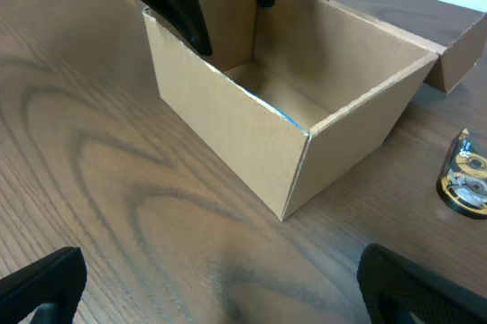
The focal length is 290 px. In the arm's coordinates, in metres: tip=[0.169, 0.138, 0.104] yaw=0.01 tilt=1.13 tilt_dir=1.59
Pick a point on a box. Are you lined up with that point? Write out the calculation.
Box: pixel (291, 100)
Going straight down, the gripper lands: below the image
Gap right in the image ~ 0.077 m
Gap up in the image ~ 0.223 m
Image right, in the arm's axes = (cos(yaw), sin(yaw)) = (cos(0.01), sin(0.01)) = (1.000, 0.010)
Image up, in the arm's axes = (-sin(yaw), cos(yaw)) = (-0.010, 1.000)
Move = gap right * image right + gap up * image up = 0.077 * (1.000, 0.010) + 0.223 * (-0.010, 1.000) = (0.075, 0.224) m
Goal = tip + move = (0.169, 0.138) + (0.075, 0.224) = (0.244, 0.362) m
Length of the move = sqrt(0.075**2 + 0.224**2) = 0.236 m
Lined up (within 0.02 m)? 0.236 >= 0.02, so no
